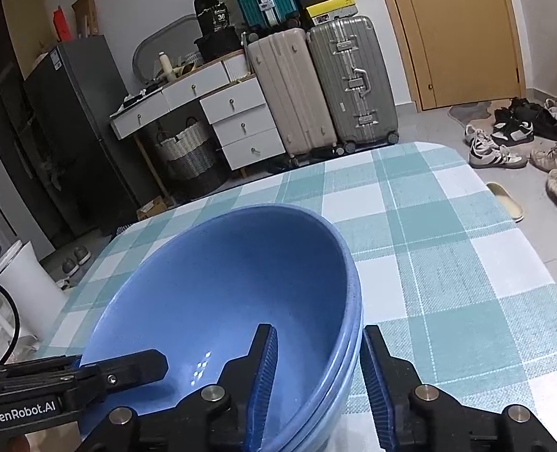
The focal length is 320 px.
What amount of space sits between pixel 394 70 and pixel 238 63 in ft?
3.804

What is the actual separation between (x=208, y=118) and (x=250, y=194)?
5.015ft

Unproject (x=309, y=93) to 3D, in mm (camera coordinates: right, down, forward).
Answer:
(162, -788, 1725)

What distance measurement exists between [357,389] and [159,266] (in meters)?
0.172

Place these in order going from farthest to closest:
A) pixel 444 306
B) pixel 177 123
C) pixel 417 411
pixel 177 123
pixel 444 306
pixel 417 411

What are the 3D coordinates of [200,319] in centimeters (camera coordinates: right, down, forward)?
(-5.9, 6.8, 22.1)

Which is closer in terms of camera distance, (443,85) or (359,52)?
(359,52)

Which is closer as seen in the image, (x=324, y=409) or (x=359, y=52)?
(x=324, y=409)

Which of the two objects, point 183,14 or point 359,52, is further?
point 183,14

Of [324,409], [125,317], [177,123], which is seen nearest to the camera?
[324,409]

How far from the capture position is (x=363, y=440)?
168mm

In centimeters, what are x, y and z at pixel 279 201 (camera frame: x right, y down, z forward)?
(0.1, -4.0, 50.5)

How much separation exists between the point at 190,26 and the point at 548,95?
2761mm

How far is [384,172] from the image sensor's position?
45.7 centimetres

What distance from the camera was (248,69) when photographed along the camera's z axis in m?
1.712

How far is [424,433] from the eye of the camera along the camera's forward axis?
5.8cm

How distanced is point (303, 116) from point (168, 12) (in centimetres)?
147.2

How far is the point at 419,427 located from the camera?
60mm

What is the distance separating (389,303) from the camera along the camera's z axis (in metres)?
0.256

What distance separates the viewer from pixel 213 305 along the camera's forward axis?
0.225m

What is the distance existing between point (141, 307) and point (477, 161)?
149.4 centimetres

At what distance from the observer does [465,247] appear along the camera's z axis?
0.268 metres

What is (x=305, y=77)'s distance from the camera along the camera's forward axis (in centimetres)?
167.2
